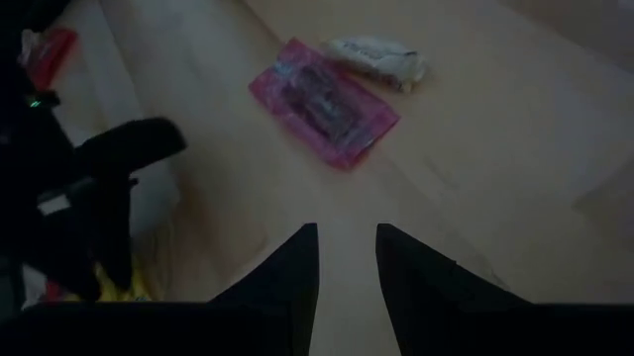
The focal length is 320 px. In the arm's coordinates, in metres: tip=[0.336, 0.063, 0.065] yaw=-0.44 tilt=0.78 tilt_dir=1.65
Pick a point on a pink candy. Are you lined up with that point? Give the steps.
Pink candy: pixel (322, 99)
Spot straight below the gripper: (401, 252)
Error right in the image ≈ -0.045 m
Error up in the image ≈ 0.104 m
Image right, in the arm's axes = (cos(yaw), sin(yaw)) = (cos(-0.44), sin(-0.44)) = (0.905, -0.426)
Image up, in the arm's axes = (-sin(yaw), cos(yaw)) = (0.426, 0.905)
Move = error right · image right + error up · image up = -0.045 · (0.905, -0.426) + 0.104 · (0.426, 0.905) = (0.004, 0.113) m
Target = tip + move = (0.336, 0.063) + (0.004, 0.113) = (0.340, 0.176) m
Distance to move = √(0.004² + 0.113²) = 0.113 m
Lined up (within 0.02 m)? 0.113 ≥ 0.02, so no
